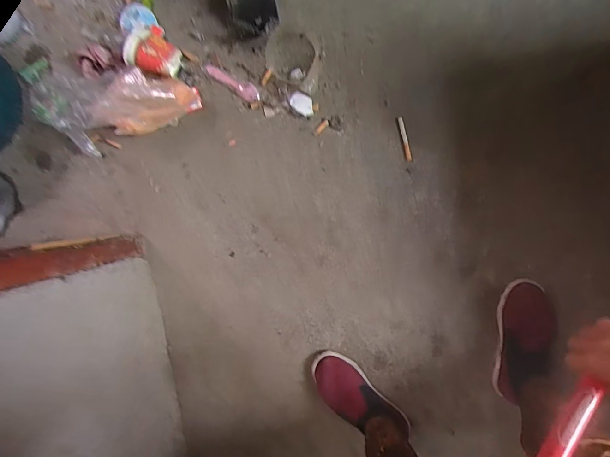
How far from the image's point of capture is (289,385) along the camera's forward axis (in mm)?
734

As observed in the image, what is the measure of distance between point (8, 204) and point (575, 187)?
41.46 inches

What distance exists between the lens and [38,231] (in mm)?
655

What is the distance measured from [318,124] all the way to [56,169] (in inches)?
20.15

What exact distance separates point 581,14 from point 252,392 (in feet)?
3.153

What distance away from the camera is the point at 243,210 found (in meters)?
0.709

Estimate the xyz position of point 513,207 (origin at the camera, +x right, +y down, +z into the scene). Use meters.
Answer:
(0.401, -0.039, 0.698)

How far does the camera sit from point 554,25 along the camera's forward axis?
0.667 metres

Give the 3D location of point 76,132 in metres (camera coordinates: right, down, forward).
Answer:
(-0.420, -0.177, 0.668)

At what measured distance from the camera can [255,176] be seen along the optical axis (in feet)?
2.307

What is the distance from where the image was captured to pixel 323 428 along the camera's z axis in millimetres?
745

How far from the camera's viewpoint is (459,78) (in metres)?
0.675

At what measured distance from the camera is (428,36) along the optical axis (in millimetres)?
676

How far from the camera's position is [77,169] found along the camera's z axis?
0.706 meters

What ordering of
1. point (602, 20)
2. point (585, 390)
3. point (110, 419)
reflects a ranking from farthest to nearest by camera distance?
1. point (602, 20)
2. point (110, 419)
3. point (585, 390)

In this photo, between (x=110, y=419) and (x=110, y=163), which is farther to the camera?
(x=110, y=163)

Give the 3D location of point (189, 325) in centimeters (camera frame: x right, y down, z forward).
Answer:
(-23.5, 19.9, 74.1)

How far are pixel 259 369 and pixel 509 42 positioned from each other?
795 mm

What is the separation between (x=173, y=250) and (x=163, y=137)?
0.728ft

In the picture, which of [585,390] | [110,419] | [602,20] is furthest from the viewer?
[602,20]

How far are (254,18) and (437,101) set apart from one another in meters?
0.376

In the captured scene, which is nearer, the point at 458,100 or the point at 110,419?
the point at 110,419

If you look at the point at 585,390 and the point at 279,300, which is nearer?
the point at 585,390
